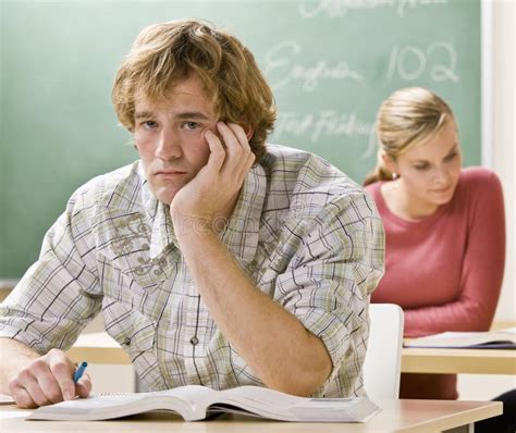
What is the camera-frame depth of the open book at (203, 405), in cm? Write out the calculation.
Opposite edges: (39, 407), (379, 407)
True span parallel to the image plane ≈ 38.0 cm
Apparent span = 379 − 39 = 340 px
Focal length ≈ 1740 px
Depth = focal length × true span ÷ apparent span = 1740 × 38.0 ÷ 340 = 194.5 cm
